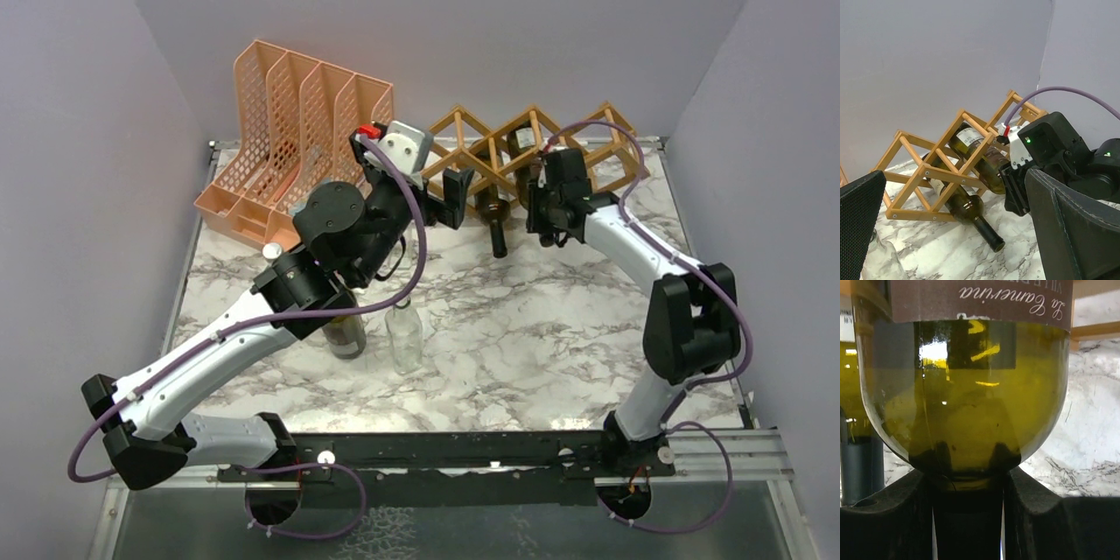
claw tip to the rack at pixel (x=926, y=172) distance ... 30.9 cm
